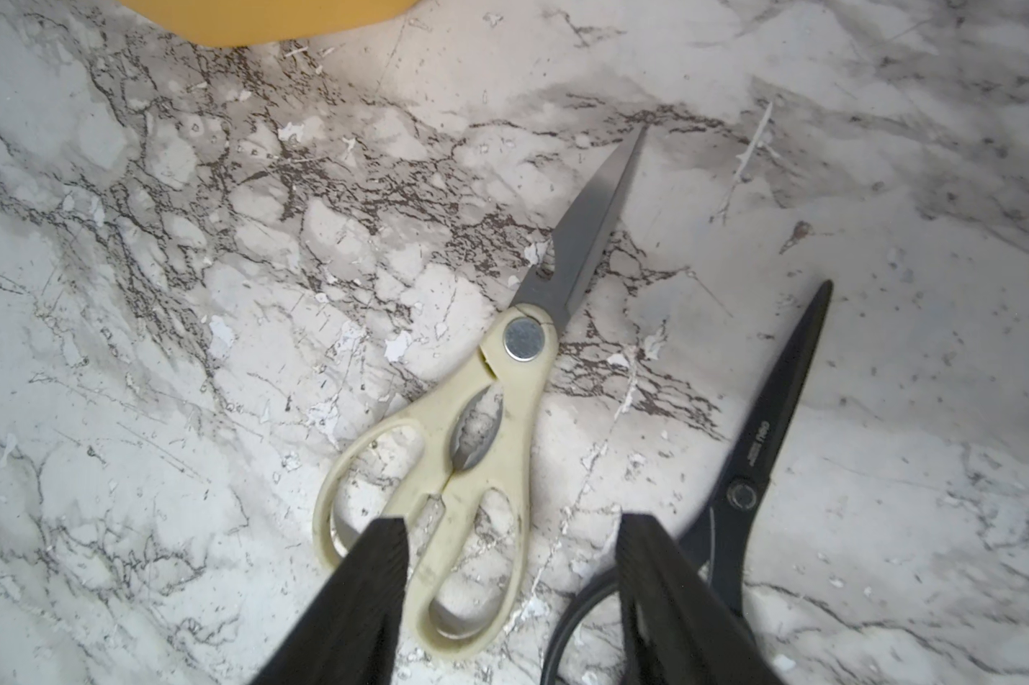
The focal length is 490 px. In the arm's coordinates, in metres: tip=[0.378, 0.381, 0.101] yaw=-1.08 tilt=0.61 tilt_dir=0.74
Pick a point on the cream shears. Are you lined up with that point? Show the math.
Cream shears: at (476, 414)
Spot straight below the gripper: (534, 457)
Offset right in the picture ~ -0.023 m
Offset up in the picture ~ 0.012 m
Picture right, in the arm's axes = (cos(yaw), sin(yaw)) = (cos(-1.08), sin(-1.08)) = (0.471, -0.882)
Picture up, in the arm's axes = (-sin(yaw), cos(yaw)) = (0.882, 0.471)
Move = offset right * picture right + offset up * picture up = -0.023 * (0.471, -0.882) + 0.012 * (0.882, 0.471) = (0.000, 0.026) m
Goal = tip + move = (0.378, 0.381) + (0.000, 0.026) = (0.378, 0.407) m
Length of the move = sqrt(0.000**2 + 0.026**2) = 0.026 m
Lined up (within 0.02 m)? 0.026 >= 0.02, so no
